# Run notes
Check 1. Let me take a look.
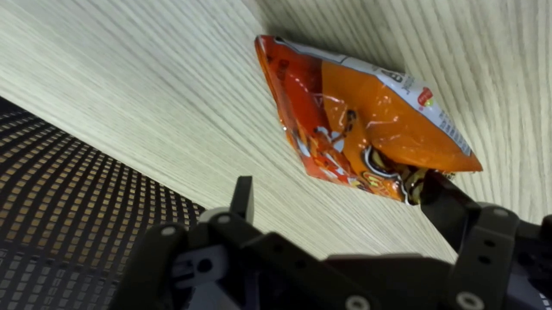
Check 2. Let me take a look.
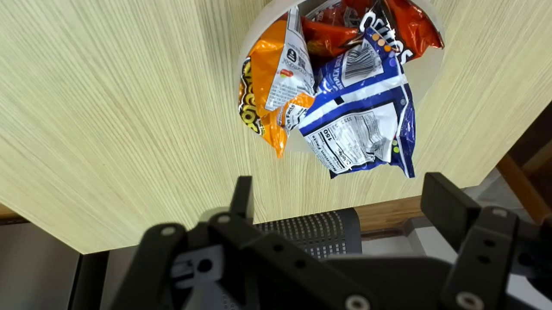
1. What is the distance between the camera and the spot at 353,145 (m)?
0.299
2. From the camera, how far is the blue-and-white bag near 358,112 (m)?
0.266
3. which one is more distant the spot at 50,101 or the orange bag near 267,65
spot at 50,101
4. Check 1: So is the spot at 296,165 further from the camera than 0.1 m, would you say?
Yes
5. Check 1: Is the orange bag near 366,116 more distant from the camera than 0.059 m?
Yes
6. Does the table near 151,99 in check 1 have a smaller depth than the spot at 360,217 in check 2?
Yes
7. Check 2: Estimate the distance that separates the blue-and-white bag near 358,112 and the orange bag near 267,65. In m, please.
0.085
